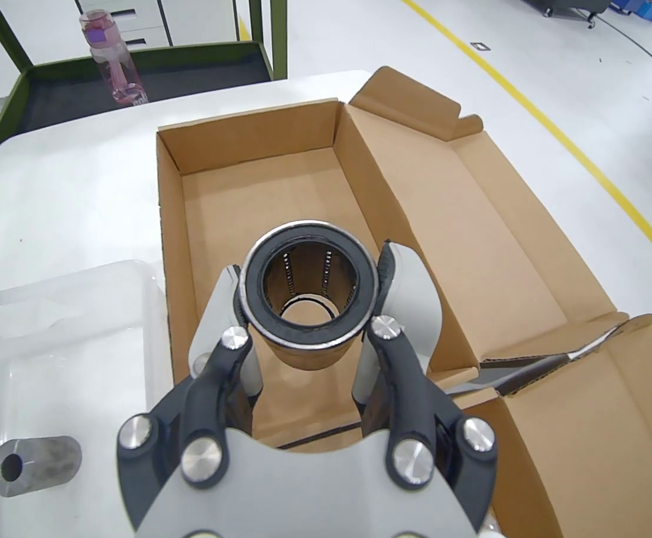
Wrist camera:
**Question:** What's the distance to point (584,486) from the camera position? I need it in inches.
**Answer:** 7.4

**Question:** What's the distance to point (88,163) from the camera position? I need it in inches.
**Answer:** 14.1

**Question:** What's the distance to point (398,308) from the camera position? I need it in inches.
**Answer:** 3.9

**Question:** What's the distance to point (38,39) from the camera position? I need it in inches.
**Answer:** 61.7

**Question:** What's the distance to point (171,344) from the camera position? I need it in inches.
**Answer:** 7.7

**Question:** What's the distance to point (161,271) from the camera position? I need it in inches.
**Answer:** 11.7

